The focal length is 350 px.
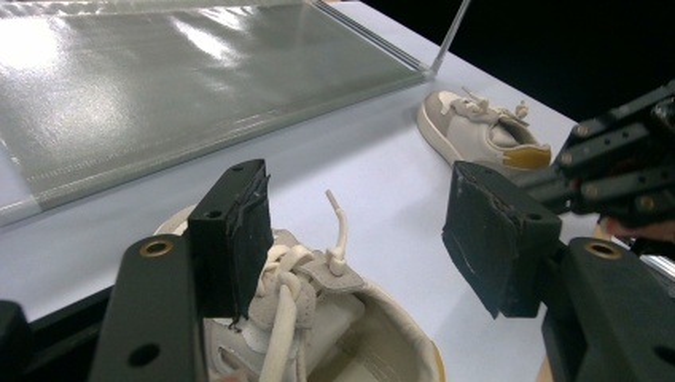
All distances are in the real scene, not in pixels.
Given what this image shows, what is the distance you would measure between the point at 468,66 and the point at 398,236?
40.6 cm

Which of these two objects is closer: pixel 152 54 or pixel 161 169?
pixel 161 169

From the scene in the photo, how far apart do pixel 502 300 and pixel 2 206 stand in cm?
25.4

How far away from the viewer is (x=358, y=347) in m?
0.176

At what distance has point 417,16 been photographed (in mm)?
704

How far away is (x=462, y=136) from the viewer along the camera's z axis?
0.314 metres

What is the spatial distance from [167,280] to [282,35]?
442mm

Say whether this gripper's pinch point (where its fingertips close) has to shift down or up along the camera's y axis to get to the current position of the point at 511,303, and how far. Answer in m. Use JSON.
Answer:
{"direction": "down", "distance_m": 0.018}

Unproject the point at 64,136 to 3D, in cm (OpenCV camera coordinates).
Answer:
(-19.4, -3.9, 24.3)

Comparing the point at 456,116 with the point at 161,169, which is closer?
the point at 161,169

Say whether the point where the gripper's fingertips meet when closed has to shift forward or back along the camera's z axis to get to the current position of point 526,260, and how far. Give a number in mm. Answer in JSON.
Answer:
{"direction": "back", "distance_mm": 38}

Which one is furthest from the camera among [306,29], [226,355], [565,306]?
[306,29]

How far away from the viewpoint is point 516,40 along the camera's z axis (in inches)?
25.64

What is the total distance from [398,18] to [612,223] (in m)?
0.653

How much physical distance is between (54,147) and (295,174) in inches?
6.53

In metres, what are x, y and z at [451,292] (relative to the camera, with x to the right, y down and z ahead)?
(0.078, 0.070, 0.238)

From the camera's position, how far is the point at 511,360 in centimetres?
21.4

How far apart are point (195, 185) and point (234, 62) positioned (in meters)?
0.183

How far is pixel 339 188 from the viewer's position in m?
0.280

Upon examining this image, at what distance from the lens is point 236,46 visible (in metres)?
0.394

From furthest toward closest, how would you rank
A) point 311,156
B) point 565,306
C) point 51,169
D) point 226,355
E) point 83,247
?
point 311,156
point 51,169
point 83,247
point 226,355
point 565,306

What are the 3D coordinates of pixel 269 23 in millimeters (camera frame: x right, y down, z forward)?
(-91, -226, 462)

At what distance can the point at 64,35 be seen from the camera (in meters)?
0.323

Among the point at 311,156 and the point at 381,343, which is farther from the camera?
the point at 311,156

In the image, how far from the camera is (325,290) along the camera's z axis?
13.7 centimetres

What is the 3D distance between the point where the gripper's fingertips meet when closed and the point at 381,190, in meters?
0.180

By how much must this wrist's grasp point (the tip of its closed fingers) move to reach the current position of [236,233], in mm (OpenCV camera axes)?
(-32, 2, -36)
